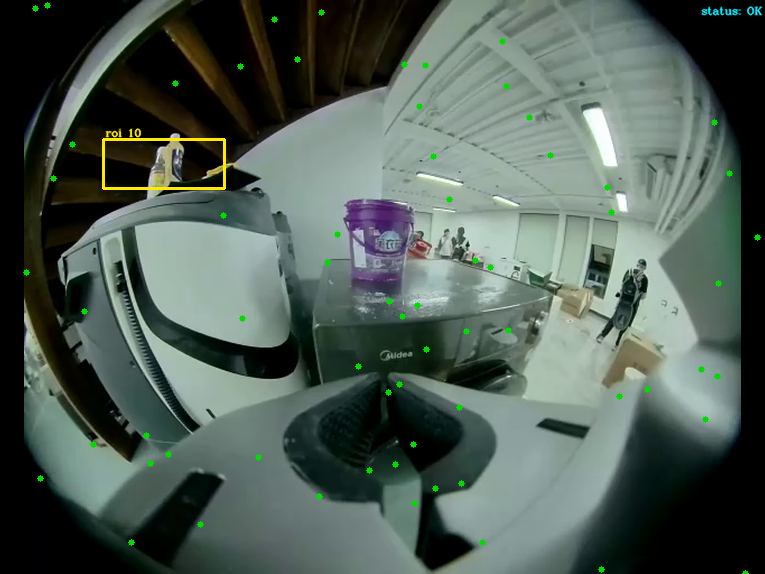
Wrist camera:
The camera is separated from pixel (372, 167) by one hundred forty-seven centimetres.
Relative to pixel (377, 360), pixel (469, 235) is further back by five hundred thirty-three centimetres.
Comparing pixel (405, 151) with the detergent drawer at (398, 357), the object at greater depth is pixel (405, 151).
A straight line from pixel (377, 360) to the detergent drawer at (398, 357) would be three centimetres long.
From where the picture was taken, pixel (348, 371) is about twenty-two centimetres away.
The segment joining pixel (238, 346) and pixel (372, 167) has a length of one hundred eighty centimetres.
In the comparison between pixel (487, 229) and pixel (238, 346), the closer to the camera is pixel (238, 346).
